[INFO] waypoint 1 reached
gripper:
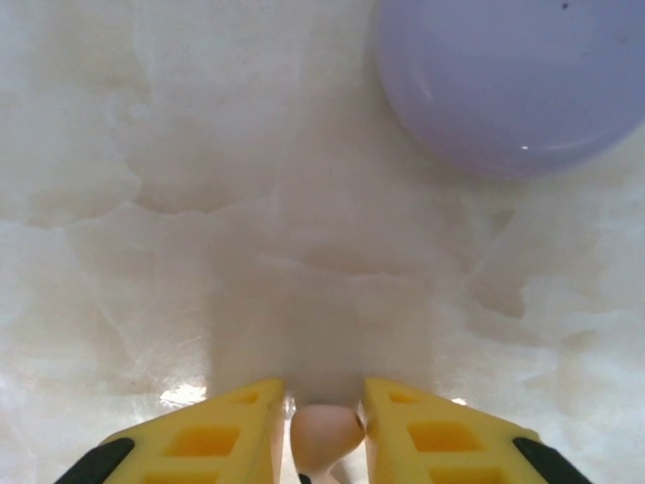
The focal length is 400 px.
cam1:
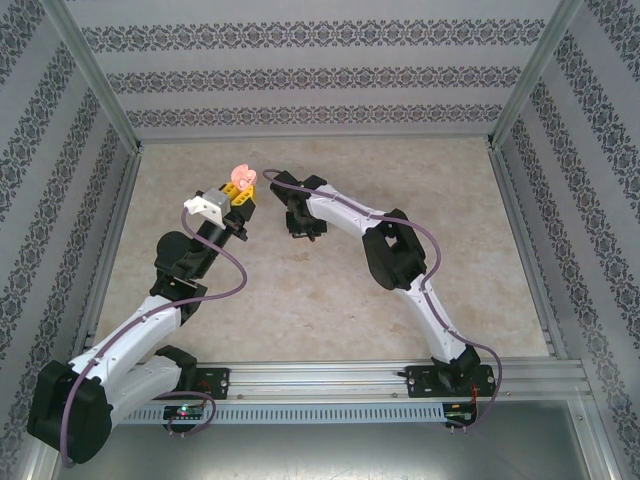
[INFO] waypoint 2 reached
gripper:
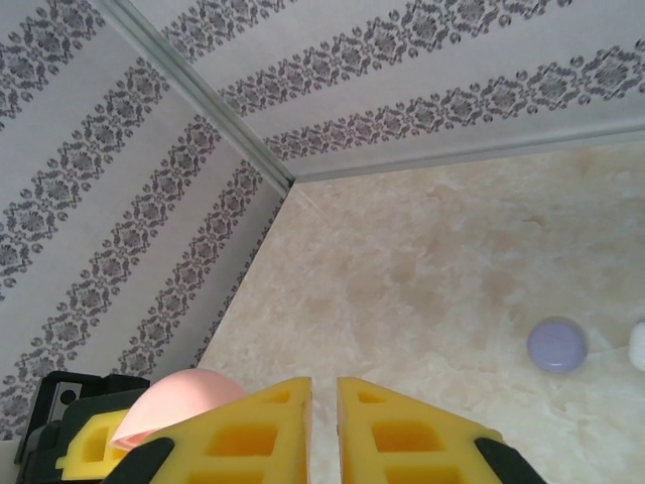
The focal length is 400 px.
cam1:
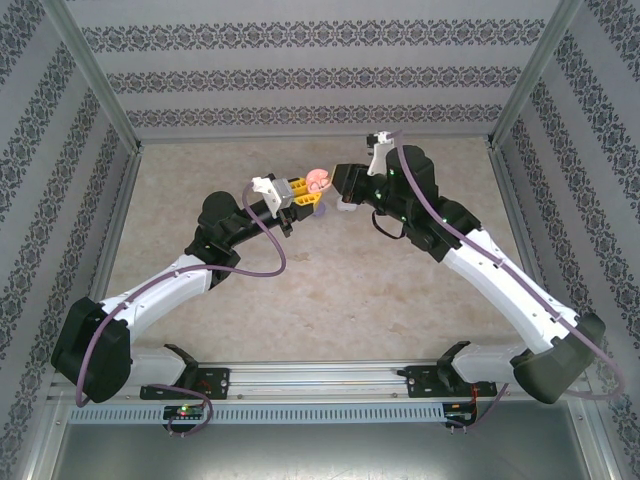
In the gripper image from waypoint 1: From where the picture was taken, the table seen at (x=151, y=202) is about 3.2 inches away.
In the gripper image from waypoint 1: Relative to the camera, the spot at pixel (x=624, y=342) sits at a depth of 3.5 inches.
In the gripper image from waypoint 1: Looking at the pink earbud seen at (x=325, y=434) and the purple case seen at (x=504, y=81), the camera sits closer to the purple case.
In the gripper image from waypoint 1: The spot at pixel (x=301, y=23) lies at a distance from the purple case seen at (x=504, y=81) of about 1.5 inches.
